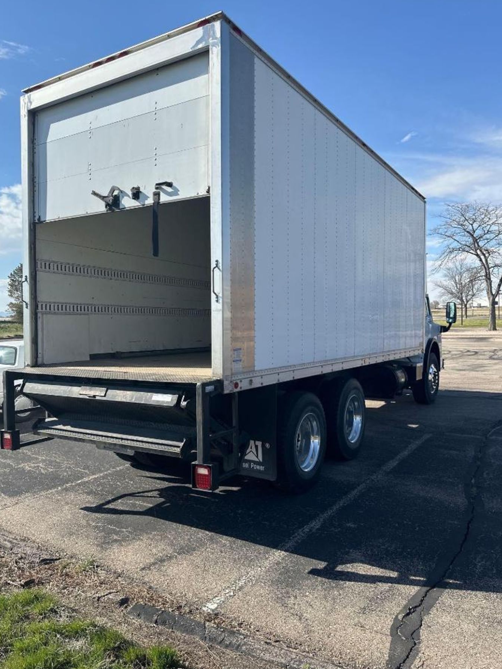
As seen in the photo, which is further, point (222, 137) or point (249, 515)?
point (249, 515)

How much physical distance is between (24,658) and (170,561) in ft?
4.82

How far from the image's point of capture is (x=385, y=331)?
796 centimetres

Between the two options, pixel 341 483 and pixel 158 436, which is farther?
pixel 341 483

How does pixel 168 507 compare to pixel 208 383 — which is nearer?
pixel 208 383

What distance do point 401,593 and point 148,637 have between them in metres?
1.73

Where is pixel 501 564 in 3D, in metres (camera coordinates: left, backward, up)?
(-1.88, -4.09, -1.73)

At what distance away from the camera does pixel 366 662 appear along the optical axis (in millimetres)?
2946

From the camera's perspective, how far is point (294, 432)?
17.1 ft

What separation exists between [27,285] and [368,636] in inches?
176

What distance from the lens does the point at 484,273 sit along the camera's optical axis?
42951mm

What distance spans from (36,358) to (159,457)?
176cm

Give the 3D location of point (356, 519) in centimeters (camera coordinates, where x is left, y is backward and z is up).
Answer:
(-97, -498, -169)

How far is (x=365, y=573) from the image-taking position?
4001 millimetres

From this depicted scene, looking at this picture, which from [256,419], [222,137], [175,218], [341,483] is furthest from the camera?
[175,218]

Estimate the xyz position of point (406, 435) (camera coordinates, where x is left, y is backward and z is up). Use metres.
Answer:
(-2.45, -8.54, -1.59)

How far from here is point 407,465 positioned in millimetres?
6780

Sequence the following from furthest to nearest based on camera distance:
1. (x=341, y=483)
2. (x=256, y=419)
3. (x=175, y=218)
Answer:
(x=175, y=218)
(x=341, y=483)
(x=256, y=419)

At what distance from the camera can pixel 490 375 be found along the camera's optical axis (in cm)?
1692

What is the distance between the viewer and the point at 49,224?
5738 millimetres

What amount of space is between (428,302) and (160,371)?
7.67 m

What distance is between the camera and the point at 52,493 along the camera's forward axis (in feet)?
18.8

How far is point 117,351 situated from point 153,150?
2.85m
